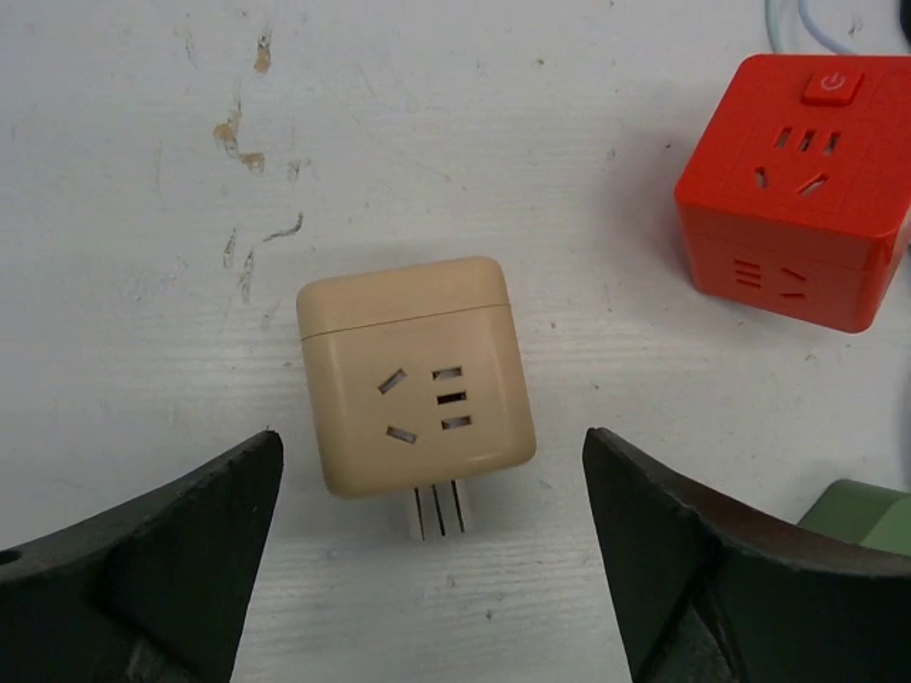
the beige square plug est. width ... 2.1 inches
